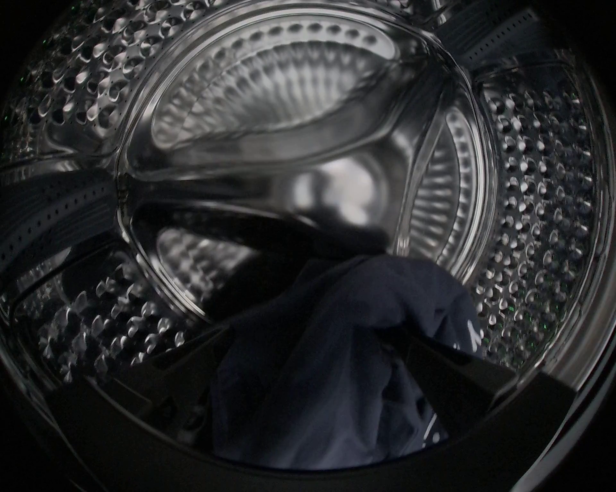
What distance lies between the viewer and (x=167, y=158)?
4.52 inches

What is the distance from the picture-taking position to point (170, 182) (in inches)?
4.73

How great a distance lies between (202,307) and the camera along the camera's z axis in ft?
0.65

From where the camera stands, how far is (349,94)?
10.5cm

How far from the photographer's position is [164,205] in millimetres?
128

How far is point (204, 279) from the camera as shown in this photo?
0.600 feet

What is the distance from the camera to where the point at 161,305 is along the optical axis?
6.44 inches

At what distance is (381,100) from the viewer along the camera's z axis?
10.5 centimetres

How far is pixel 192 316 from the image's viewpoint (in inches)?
7.78
